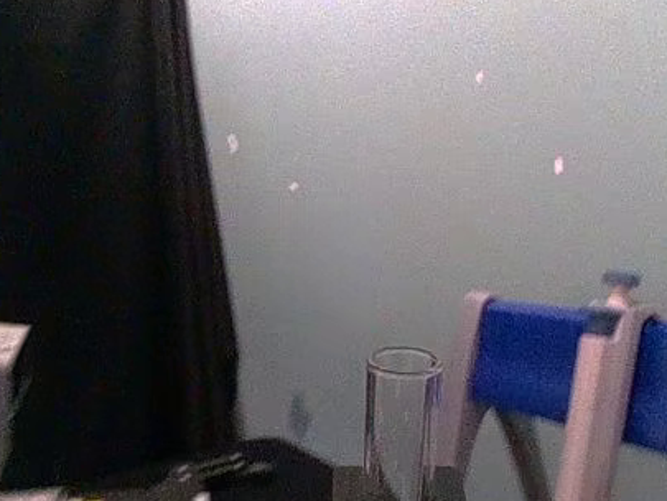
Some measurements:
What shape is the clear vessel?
It is a tall cylinder with a round, open top.
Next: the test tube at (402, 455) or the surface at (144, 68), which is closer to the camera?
The test tube at (402, 455) sits closer.
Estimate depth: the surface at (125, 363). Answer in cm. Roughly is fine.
Depth: 105cm.
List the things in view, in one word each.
Curtain, wall, glass, chair
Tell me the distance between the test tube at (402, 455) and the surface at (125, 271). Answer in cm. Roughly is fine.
Around 98cm, point to point.
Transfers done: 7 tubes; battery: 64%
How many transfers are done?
7 tubes have been transferred.
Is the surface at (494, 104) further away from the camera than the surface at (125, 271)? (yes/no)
No.
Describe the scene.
A clear, open-topped glass vessel stands in front of a pale wall with a few chipped spots. A black curtain hangs on the left, and a blue and whitish chair-like frame is on the right. Some dark, blurry items lie along the bottom edge.
